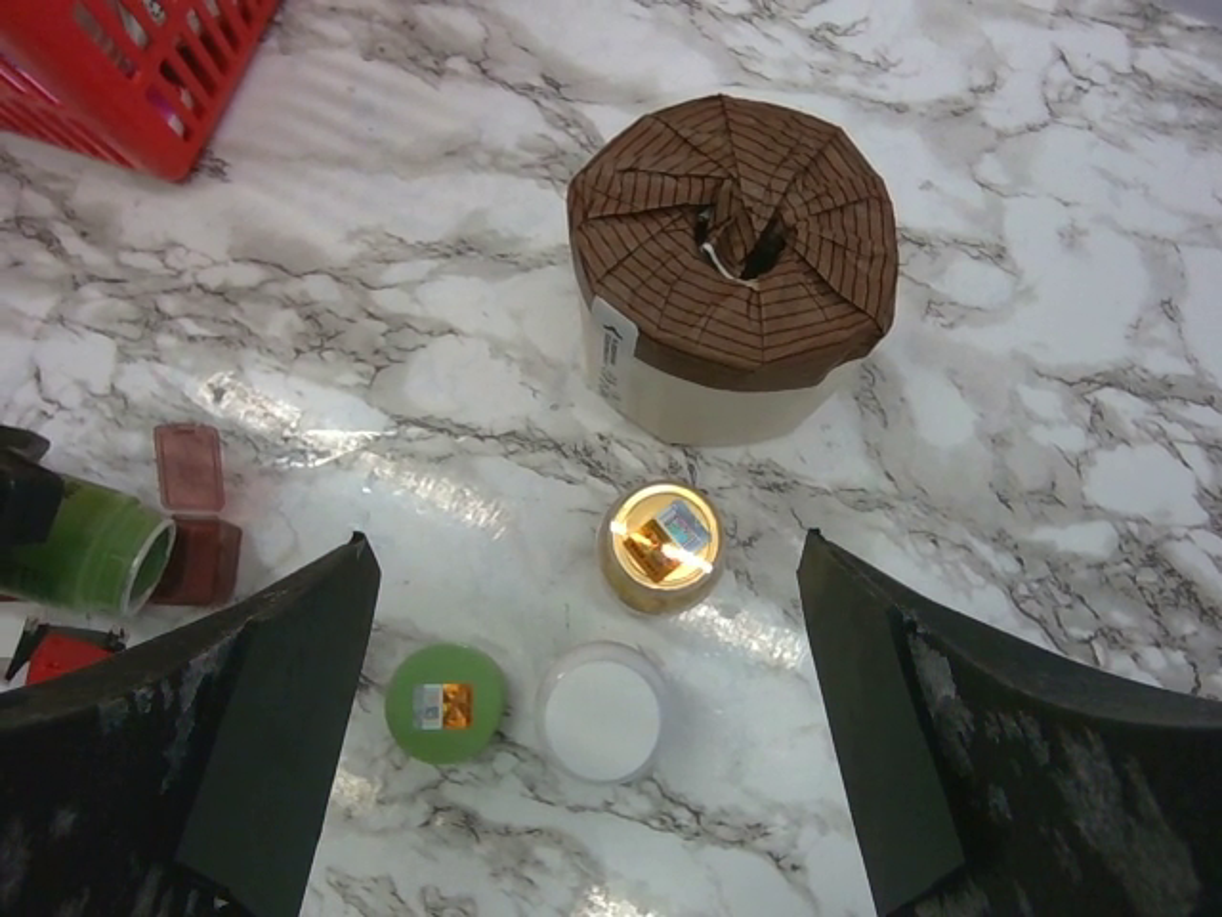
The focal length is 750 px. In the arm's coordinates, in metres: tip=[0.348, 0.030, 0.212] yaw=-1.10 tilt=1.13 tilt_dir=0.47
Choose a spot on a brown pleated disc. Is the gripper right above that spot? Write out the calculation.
Brown pleated disc: pixel (760, 182)
Going straight down, the gripper lands at: (598, 618)
Error right in the picture ~ 0.058 m
Error up in the picture ~ 0.141 m
Picture right, in the arm's axes = (cos(yaw), sin(yaw)) = (cos(-1.10), sin(-1.10)) = (0.454, -0.891)
Picture up, in the arm's axes = (-sin(yaw), cos(yaw)) = (0.891, 0.454)
Move = error right * picture right + error up * picture up = 0.058 * (0.454, -0.891) + 0.141 * (0.891, 0.454) = (0.152, 0.012) m
Target = tip + move = (0.348, 0.030) + (0.152, 0.012) = (0.500, 0.042) m
Length of the move = sqrt(0.152**2 + 0.012**2) = 0.152 m
Lined up (within 0.02 m)? 0.152 >= 0.02, so no
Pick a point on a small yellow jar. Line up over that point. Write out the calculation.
Small yellow jar: pixel (659, 535)
Going straight down, the gripper lands at: (598, 618)
Error right in the picture ~ 0.022 m
Error up in the picture ~ 0.021 m
Picture right, in the arm's axes = (cos(yaw), sin(yaw)) = (cos(-1.10), sin(-1.10)) = (0.454, -0.891)
Picture up, in the arm's axes = (-sin(yaw), cos(yaw)) = (0.891, 0.454)
Move = error right * picture right + error up * picture up = 0.022 * (0.454, -0.891) + 0.021 * (0.891, 0.454) = (0.029, -0.010) m
Target = tip + move = (0.348, 0.030) + (0.029, -0.010) = (0.377, 0.020) m
Length of the move = sqrt(0.029**2 + (-0.010)**2) = 0.031 m
Lined up before moving (within 0.02 m)? 0.031 >= 0.02, so no
